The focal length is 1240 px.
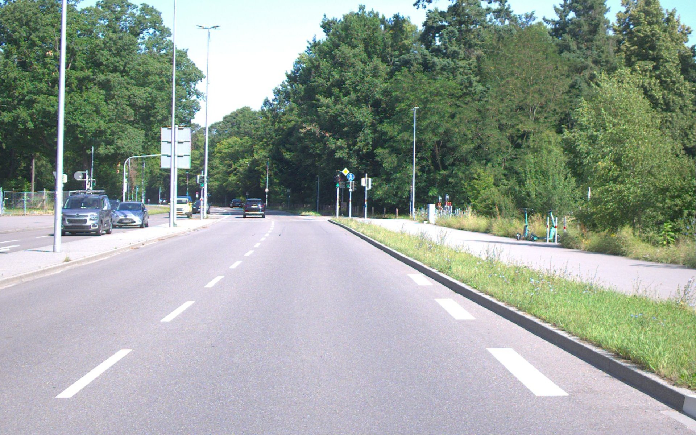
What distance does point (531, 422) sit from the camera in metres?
8.55

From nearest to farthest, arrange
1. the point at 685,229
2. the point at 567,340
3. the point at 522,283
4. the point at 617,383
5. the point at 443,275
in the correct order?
1. the point at 617,383
2. the point at 567,340
3. the point at 522,283
4. the point at 443,275
5. the point at 685,229

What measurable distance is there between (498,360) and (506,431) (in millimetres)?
3466

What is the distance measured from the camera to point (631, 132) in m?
39.2

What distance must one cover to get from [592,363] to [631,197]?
91.9 feet

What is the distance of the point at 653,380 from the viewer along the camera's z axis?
9718 millimetres

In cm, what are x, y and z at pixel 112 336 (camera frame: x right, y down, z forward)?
(-260, 137, 1386)

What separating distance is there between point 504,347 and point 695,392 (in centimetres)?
372

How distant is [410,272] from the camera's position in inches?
985

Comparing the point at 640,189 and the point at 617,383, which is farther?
the point at 640,189

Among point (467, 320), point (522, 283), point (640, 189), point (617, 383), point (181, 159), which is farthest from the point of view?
point (181, 159)

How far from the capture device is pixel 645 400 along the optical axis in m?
9.43

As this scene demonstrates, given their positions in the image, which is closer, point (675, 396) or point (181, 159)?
point (675, 396)

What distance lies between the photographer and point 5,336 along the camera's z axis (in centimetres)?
1415

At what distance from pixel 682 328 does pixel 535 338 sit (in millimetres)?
1759

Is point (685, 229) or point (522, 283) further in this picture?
point (685, 229)

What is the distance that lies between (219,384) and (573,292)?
7.78 metres

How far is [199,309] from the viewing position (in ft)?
56.3

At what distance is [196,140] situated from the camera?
64344 millimetres

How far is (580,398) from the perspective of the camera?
31.2 ft

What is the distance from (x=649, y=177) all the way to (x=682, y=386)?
99.7 feet

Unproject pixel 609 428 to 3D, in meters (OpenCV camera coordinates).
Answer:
(1.75, 1.42, 8.24)

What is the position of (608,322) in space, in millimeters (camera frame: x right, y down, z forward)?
(2715, 1126, 12844)
